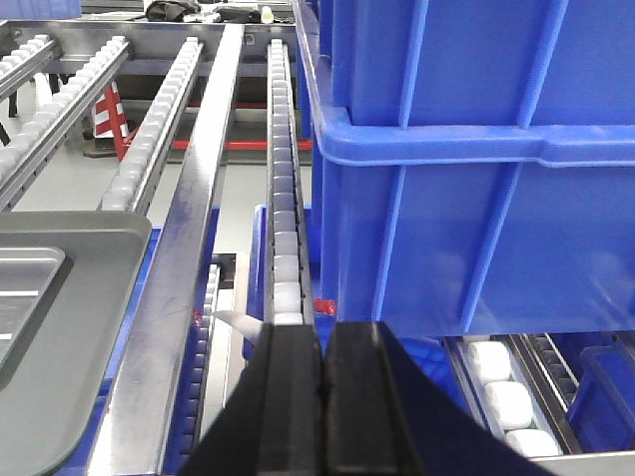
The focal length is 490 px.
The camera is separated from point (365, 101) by 26.4 centimeters.
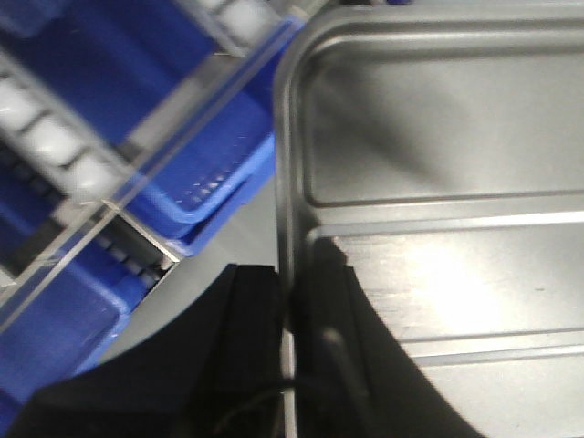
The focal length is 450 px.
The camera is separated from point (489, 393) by 14.7 centimeters.
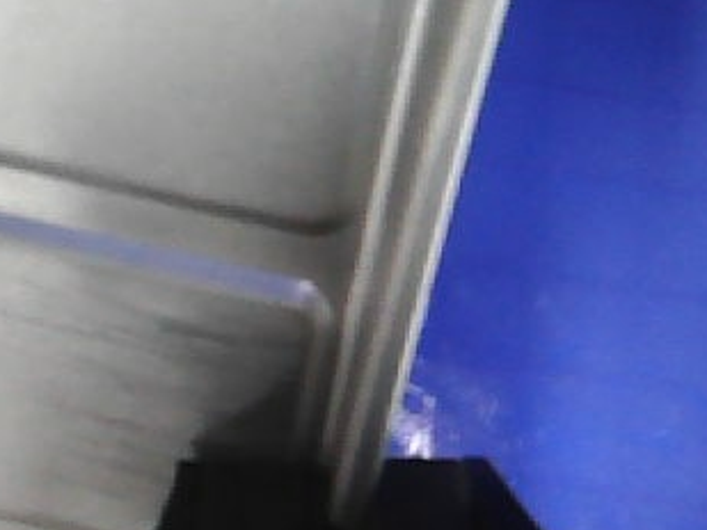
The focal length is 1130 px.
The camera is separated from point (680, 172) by 34.7 centimeters.
